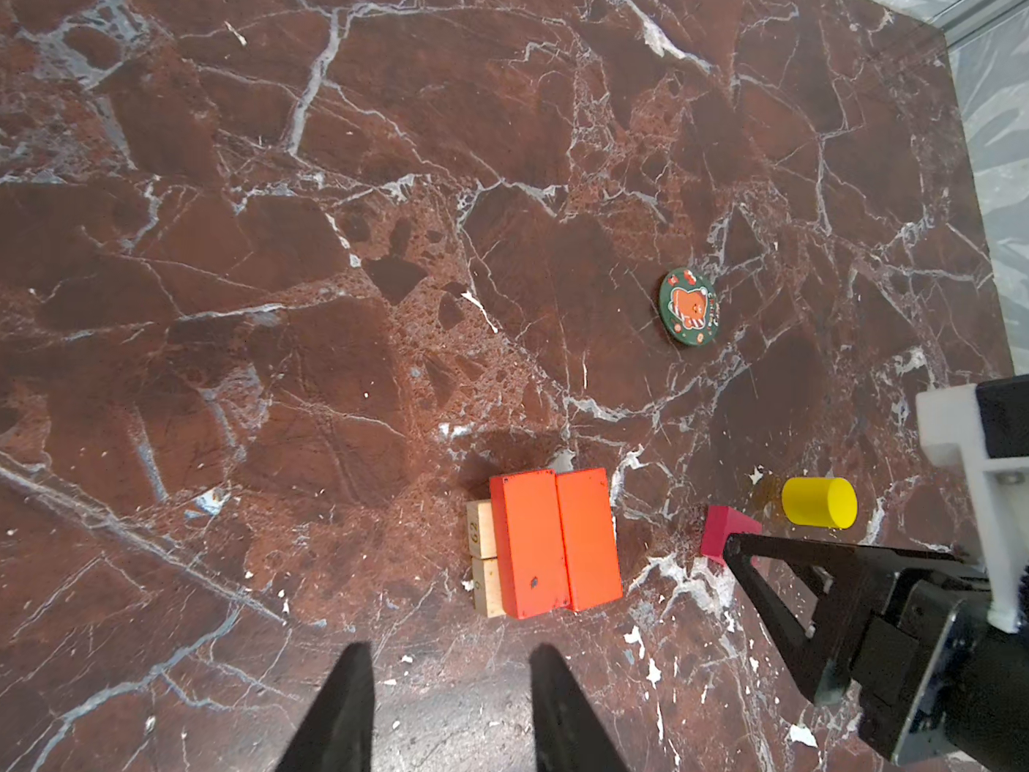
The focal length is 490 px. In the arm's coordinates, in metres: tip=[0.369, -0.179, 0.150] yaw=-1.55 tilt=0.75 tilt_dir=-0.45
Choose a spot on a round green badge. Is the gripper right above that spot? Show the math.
Round green badge: pixel (689, 307)
Where the gripper would land: (331, 575)
Gap right in the image ~ 0.218 m
Gap up in the image ~ 0.142 m
Image right, in the arm's axes = (cos(yaw), sin(yaw)) = (cos(-1.55), sin(-1.55)) = (0.021, -1.000)
Image up, in the arm's axes = (-sin(yaw), cos(yaw)) = (1.000, 0.021)
Move = gap right * image right + gap up * image up = 0.218 * (0.021, -1.000) + 0.142 * (1.000, 0.021) = (0.147, -0.215) m
Target = tip + move = (0.369, -0.179) + (0.147, -0.215) = (0.516, -0.394) m
Length of the move = sqrt(0.147**2 + (-0.215)**2) = 0.260 m
Lined up (within 0.02 m)? 0.260 >= 0.02, so no
